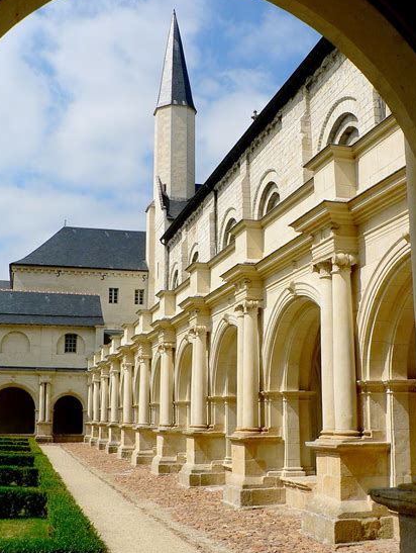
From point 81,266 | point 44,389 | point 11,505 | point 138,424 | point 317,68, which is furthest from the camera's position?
point 81,266

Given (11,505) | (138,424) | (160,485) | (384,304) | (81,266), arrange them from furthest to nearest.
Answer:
(81,266), (138,424), (160,485), (11,505), (384,304)

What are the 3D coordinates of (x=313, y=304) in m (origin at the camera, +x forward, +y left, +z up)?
(14.28, -2.17, -0.58)

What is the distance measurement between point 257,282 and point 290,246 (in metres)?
2.25

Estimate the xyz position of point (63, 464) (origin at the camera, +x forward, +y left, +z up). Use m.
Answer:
(26.74, 5.56, -7.21)

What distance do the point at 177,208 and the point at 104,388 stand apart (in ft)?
36.5

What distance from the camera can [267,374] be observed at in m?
15.3

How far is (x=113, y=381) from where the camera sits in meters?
36.9

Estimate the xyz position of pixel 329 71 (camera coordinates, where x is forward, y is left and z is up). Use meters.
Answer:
(15.99, -2.81, 4.74)

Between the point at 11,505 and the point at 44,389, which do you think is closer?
the point at 11,505

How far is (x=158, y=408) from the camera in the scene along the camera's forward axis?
27.1m

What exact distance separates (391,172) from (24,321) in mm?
41161

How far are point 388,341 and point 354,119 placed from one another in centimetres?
616

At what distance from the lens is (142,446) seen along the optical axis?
27421 mm

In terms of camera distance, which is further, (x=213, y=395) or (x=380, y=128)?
(x=213, y=395)

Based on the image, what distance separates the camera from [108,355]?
37.4 meters

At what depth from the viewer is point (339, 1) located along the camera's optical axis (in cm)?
452

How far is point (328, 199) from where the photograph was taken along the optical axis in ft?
38.5

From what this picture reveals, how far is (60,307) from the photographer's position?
50044 millimetres

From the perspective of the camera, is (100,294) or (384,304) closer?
(384,304)

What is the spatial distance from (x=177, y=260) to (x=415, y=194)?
91.1ft

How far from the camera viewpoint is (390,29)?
4581 mm

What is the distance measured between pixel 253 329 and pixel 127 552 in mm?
6781
